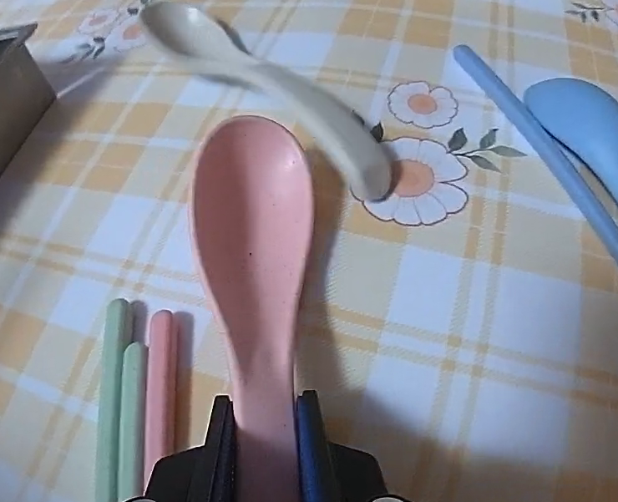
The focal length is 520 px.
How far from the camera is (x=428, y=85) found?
194 mm

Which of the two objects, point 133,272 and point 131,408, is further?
point 133,272

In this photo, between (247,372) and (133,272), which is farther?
(133,272)

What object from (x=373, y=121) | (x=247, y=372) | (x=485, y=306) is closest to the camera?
(x=247, y=372)

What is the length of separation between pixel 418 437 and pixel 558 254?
0.072 m

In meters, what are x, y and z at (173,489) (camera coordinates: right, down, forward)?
(-0.024, 0.042, 0.082)

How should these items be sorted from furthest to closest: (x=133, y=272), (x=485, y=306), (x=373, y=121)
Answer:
(x=373, y=121)
(x=133, y=272)
(x=485, y=306)

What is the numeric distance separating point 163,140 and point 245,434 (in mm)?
128

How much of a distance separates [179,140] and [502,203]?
120mm

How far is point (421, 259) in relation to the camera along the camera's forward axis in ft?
0.498

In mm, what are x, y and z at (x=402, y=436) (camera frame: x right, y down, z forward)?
(24, 47, 125)

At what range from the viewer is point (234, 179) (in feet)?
0.495

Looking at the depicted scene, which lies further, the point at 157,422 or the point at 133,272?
the point at 133,272

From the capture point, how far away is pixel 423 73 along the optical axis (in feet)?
0.649

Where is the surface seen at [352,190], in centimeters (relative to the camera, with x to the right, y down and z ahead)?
(1.4, -1.9, 16.6)

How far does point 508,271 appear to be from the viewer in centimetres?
14.6

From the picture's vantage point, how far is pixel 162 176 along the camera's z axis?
7.24 inches

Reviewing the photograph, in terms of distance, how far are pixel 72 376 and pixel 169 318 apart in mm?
37

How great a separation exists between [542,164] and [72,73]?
0.729ft

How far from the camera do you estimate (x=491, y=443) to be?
0.394 feet

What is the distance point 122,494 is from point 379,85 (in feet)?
0.556

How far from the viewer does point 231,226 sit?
0.146 metres

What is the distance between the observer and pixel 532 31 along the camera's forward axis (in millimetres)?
210
